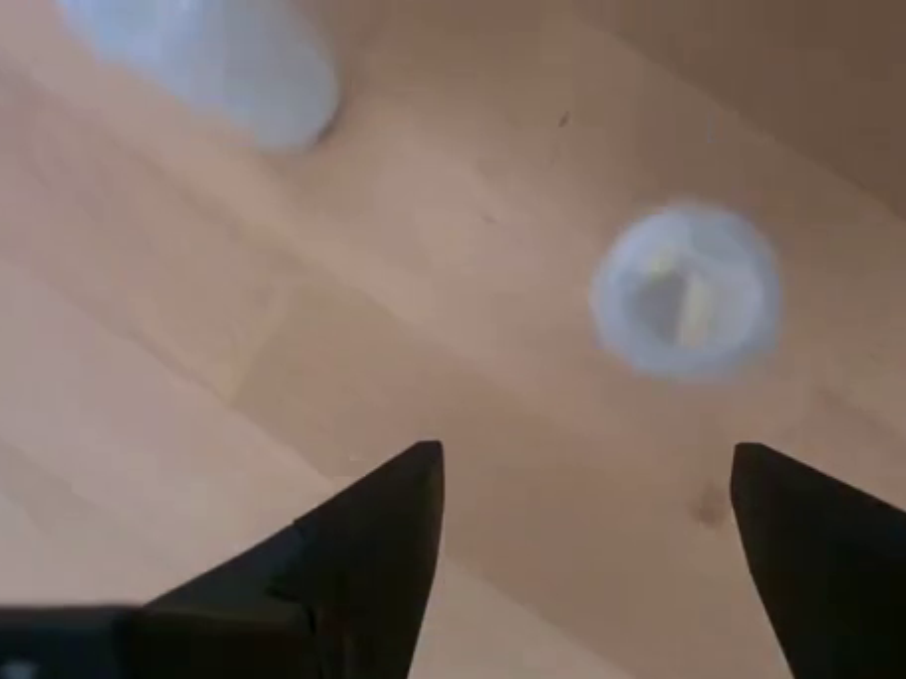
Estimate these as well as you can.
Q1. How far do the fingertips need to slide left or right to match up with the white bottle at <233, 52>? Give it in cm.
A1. Estimate: 7.1 cm to the left.

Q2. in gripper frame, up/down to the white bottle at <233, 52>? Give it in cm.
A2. The white bottle at <233, 52> is 6.7 cm up.

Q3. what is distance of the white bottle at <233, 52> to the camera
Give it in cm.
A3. About 12.7 cm from the camera.

